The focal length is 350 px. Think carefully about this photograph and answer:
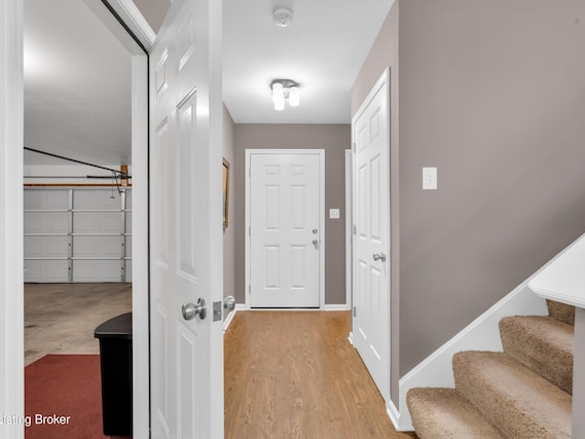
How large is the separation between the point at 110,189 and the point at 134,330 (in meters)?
6.22

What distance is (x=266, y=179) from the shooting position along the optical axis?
14.1ft

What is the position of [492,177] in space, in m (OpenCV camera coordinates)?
(1.08, -0.23, 1.90)

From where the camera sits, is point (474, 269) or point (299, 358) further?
point (299, 358)

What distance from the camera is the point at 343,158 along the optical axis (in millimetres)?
4387

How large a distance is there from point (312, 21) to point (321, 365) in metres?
2.43

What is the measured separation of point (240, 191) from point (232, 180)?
185 millimetres

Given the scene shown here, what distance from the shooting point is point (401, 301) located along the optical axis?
6.20 ft

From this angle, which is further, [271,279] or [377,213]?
[271,279]

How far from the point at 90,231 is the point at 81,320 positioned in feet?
10.5

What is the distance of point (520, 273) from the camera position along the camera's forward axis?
1897 millimetres

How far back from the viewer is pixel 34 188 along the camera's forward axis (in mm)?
6728

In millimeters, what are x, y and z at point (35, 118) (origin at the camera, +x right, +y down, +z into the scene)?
(-2969, -1163, 3931)

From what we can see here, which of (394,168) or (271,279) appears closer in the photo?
(394,168)

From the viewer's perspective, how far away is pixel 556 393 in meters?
1.36

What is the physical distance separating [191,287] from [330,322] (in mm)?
3002

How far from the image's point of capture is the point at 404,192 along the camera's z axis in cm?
188

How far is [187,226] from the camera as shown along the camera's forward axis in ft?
3.62

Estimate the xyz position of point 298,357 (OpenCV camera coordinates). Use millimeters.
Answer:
(48, 1127, 2834)

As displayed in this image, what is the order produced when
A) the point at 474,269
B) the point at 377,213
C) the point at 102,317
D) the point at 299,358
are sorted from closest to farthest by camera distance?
the point at 474,269 → the point at 377,213 → the point at 299,358 → the point at 102,317

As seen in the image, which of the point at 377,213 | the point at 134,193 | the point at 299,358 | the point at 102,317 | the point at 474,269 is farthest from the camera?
the point at 102,317

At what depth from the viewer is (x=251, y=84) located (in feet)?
10.5

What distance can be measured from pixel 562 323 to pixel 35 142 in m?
6.25
